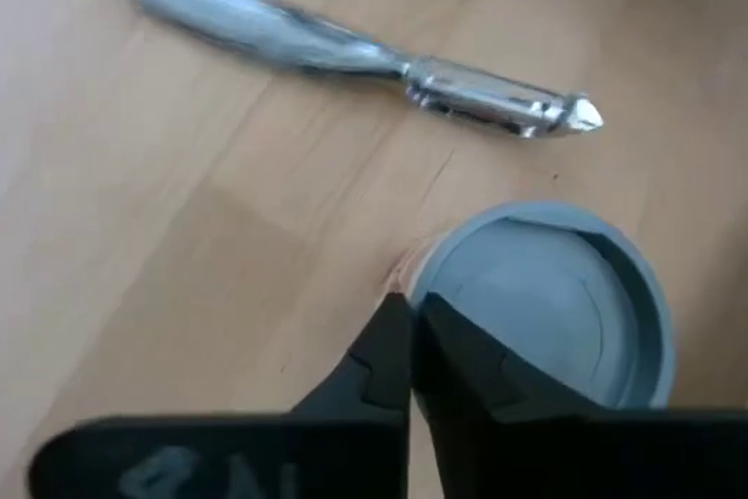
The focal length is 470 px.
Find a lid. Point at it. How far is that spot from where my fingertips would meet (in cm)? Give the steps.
Where the fingertips would meet: at (414, 321), depth ≈ 10.9 cm
Lid: at (544, 275), depth ≈ 11.5 cm
Forward = object depth - fingertip depth = 11.5 - 10.9 = 0.6 cm
Right of the fingertips ≈ 3.3 cm
Down from the fingertips ≈ -1.0 cm
Total distance = √(forward² + right² + down²) = √(0.6² + 3.3² + (-1.0)²) = 3.5 cm
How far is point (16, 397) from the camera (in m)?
0.140
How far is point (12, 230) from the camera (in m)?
0.144
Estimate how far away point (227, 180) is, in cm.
15.5
